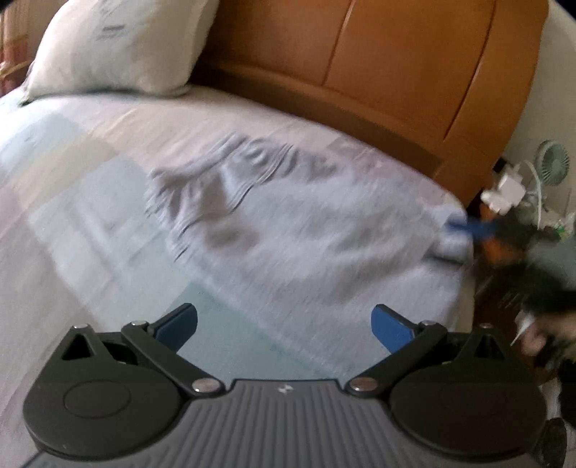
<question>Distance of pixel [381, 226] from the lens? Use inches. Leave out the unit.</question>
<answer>10.7</answer>
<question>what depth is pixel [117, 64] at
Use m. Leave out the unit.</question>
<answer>0.410</answer>
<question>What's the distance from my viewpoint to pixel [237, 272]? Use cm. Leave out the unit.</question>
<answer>21.6</answer>
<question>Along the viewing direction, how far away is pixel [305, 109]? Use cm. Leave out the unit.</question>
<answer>49.8</answer>
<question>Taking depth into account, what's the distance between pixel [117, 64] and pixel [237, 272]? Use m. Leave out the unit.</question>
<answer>0.574</answer>
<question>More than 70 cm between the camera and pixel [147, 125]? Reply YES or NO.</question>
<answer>NO</answer>
